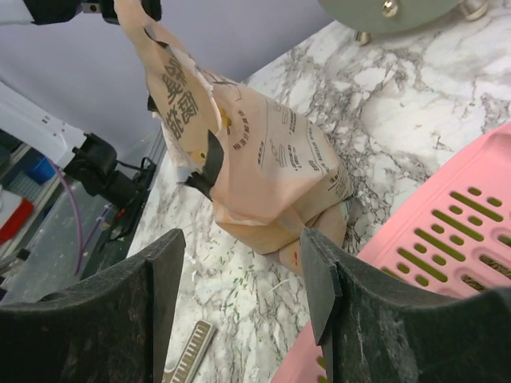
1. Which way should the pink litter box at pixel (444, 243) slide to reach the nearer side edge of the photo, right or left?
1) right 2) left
1
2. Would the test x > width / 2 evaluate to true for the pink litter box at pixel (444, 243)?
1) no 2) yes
2
